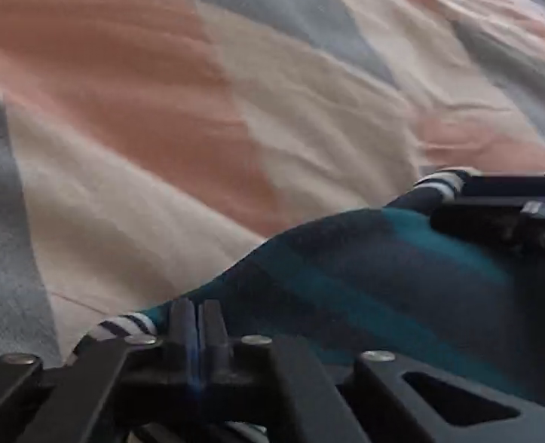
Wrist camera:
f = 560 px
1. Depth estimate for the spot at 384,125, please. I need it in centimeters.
28.7 centimeters
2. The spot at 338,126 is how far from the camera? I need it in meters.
0.276 meters
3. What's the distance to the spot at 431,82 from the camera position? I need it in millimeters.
335 millimeters
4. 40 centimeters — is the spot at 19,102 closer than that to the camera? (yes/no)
Yes
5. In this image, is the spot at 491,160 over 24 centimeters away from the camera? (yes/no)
Yes
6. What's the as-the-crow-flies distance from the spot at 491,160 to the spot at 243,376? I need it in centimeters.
25.0 centimeters
